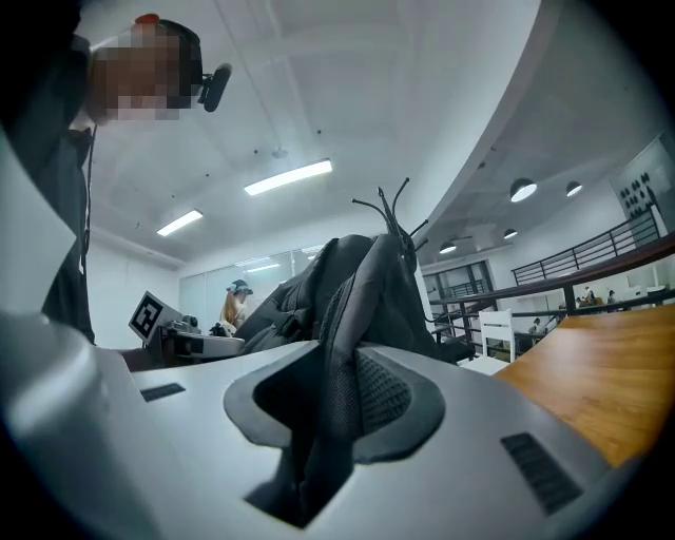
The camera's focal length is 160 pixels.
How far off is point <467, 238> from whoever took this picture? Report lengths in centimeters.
Around 392.2 cm.
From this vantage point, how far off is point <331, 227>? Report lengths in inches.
Around 115.3 in.
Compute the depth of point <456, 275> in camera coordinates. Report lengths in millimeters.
Around 5259 mm.
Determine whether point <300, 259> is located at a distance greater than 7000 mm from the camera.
No.
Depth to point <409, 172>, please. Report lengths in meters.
Around 2.165 m.
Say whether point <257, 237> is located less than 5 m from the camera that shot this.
Yes.
